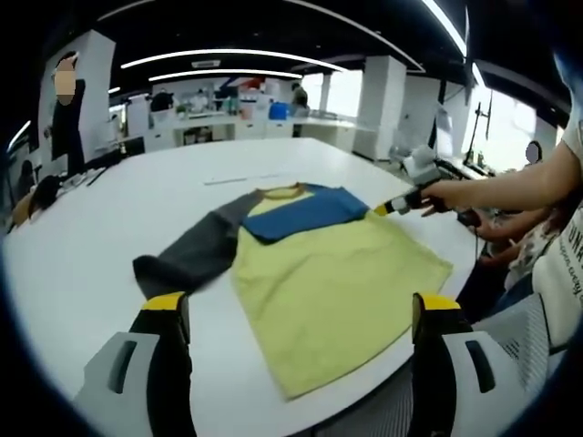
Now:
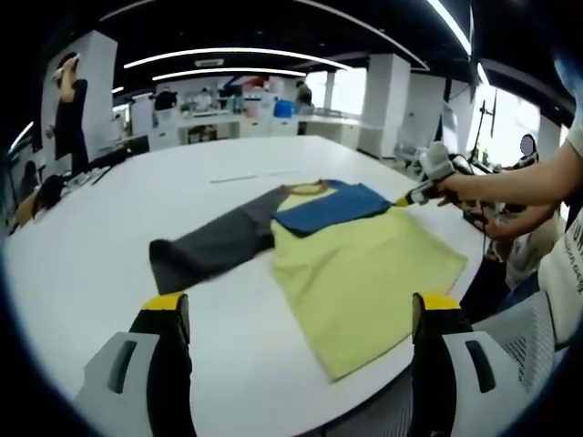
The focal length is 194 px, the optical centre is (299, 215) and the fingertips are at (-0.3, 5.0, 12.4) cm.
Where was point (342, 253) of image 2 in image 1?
[310, 263]
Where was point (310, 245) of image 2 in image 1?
[274, 253]
